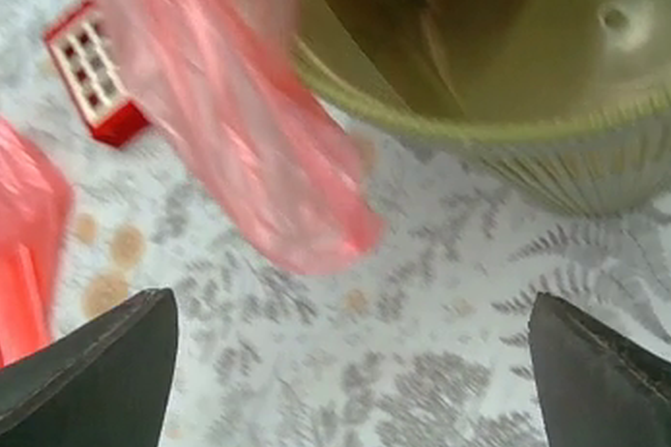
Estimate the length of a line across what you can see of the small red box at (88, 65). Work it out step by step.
Physical size: about 10.2 cm
Edges: (66, 14), (124, 145)
Size in pixels = sqrt((124 - 66)^2 + (145 - 14)^2) = 143 px
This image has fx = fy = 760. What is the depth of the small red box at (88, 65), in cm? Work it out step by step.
Depth = focal length * physical size / size in pixels = 760 * 10.2 / 143 = 54.2 cm
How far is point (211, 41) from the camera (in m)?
0.18
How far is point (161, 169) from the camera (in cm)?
53.0
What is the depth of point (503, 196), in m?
0.45
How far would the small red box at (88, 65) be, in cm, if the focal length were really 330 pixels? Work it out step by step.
Depth = focal length * physical size / size in pixels = 330 * 10.2 / 143 = 23.5 cm
